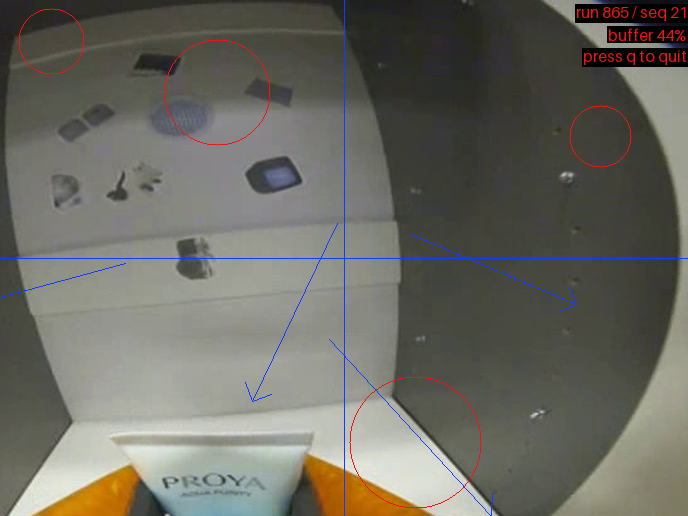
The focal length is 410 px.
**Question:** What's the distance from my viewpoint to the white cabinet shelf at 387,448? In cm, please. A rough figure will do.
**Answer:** The white cabinet shelf at 387,448 is at a depth of 33 centimetres.

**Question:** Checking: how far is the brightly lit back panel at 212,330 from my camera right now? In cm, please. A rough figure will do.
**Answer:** The range from the camera to the brightly lit back panel at 212,330 is 36 centimetres.

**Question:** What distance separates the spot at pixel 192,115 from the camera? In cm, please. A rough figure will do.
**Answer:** Measured from the camera, the spot at pixel 192,115 is 33 centimetres away.

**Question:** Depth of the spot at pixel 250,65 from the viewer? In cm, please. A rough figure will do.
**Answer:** Seen from the camera, the spot at pixel 250,65 lies at a depth of 34 centimetres.

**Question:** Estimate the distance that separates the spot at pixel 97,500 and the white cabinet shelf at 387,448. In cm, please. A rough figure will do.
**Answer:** The distance separating the spot at pixel 97,500 and the white cabinet shelf at 387,448 is roughly 30 centimetres.

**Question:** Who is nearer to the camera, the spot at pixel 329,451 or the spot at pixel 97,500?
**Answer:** Looking at the spot at pixel 329,451 and the spot at pixel 97,500, what sits nearer the lens is the spot at pixel 97,500.

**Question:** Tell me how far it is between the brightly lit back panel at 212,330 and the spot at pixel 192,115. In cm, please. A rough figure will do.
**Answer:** The 3D distance between the brightly lit back panel at 212,330 and the spot at pixel 192,115 comes to 23 centimetres.

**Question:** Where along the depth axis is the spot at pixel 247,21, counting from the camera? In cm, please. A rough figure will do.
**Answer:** The picture puts the spot at pixel 247,21 at a depth of 33 centimetres.

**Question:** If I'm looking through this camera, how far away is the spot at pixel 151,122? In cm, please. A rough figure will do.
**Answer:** The camera's distance to the spot at pixel 151,122 comes out to 32 centimetres.

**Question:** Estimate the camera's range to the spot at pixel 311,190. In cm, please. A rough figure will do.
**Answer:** The z-distance from the camera to the spot at pixel 311,190 is 37 centimetres.

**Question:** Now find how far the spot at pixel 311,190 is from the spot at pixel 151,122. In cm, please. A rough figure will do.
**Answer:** A string stretched from the spot at pixel 151,122 to the spot at pixel 311,190 would measure 16 centimetres.

